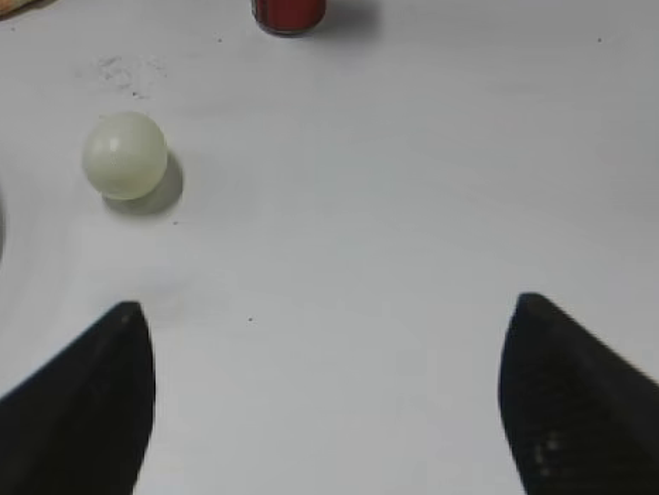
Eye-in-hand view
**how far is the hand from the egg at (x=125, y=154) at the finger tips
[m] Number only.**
0.297

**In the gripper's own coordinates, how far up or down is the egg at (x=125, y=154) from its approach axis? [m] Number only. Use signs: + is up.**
-0.059

